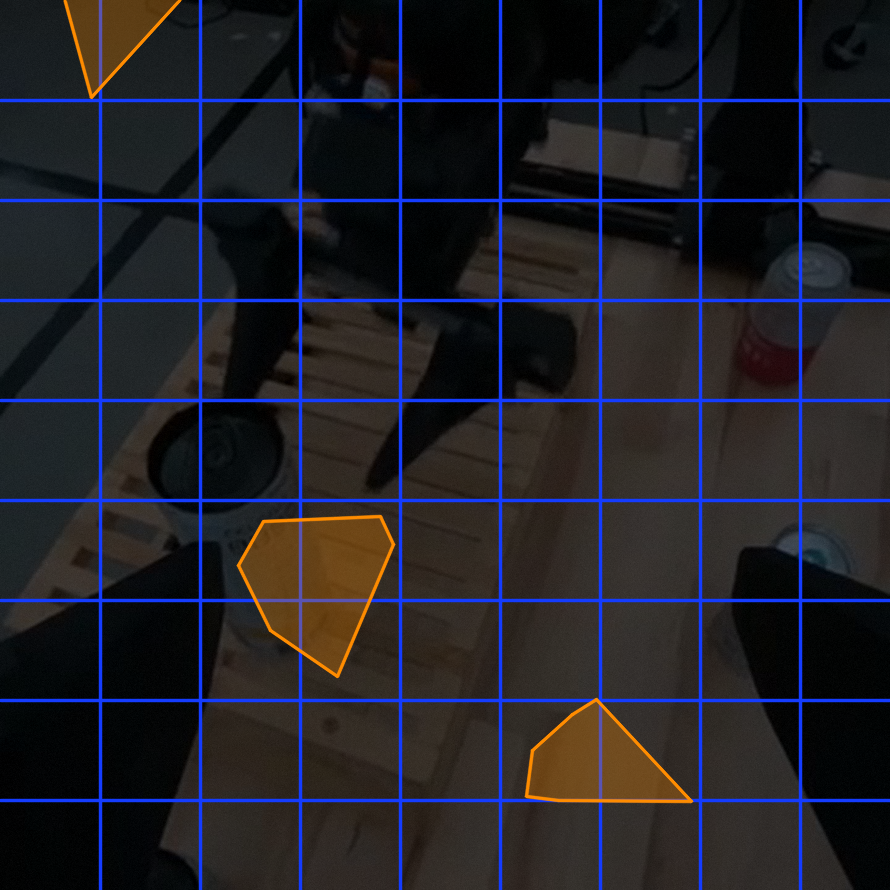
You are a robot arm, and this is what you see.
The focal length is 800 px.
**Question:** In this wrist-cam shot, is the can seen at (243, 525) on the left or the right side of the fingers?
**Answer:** Left

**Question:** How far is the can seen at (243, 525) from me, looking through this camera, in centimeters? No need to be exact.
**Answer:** ~31 centimeters

